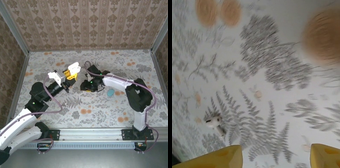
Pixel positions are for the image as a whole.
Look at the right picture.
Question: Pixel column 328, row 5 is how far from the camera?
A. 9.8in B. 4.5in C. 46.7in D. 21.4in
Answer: B

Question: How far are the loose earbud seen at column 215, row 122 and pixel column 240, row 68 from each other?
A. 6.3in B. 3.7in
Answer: B

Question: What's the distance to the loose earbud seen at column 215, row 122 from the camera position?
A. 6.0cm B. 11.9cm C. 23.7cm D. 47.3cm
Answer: C

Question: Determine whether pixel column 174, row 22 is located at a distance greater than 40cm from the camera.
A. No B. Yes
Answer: A

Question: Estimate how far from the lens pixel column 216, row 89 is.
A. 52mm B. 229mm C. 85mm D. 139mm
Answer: B

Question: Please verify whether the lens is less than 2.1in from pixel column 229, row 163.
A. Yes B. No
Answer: B

